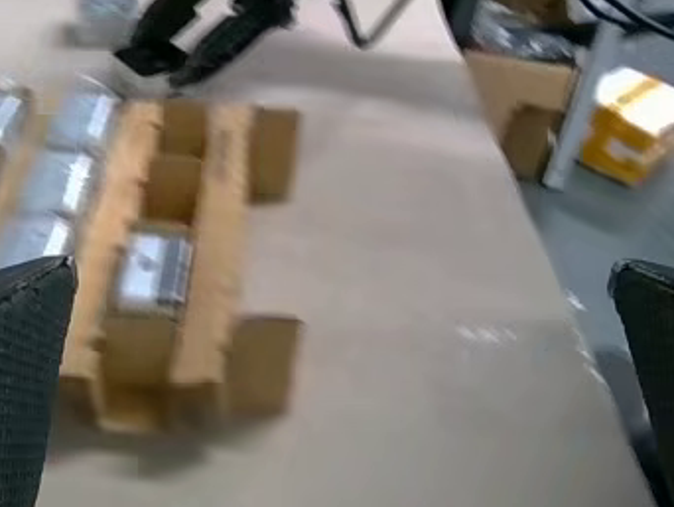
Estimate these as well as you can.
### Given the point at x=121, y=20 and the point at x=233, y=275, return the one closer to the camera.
The point at x=233, y=275

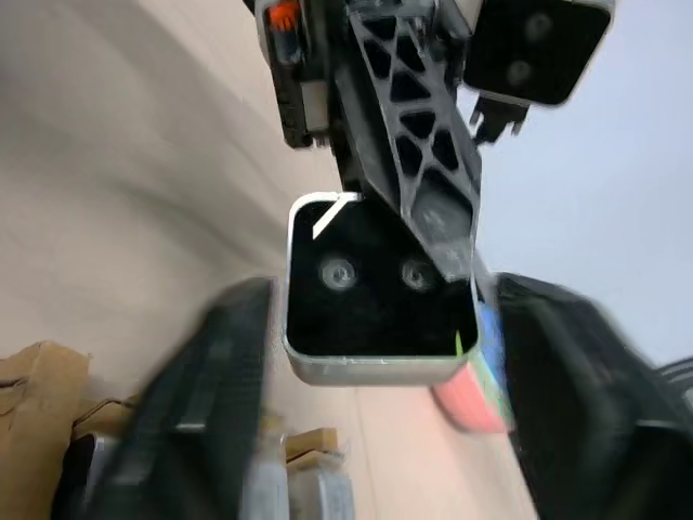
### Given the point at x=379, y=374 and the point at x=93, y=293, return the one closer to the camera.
The point at x=379, y=374

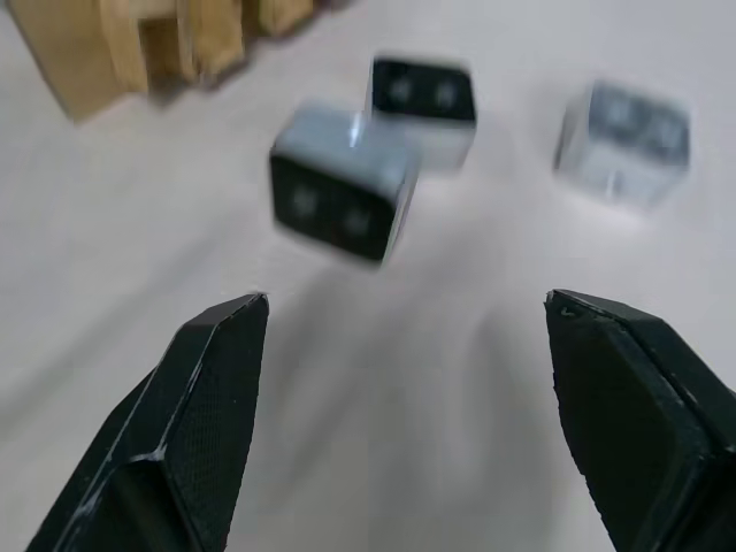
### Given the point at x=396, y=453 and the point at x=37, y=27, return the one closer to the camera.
The point at x=396, y=453

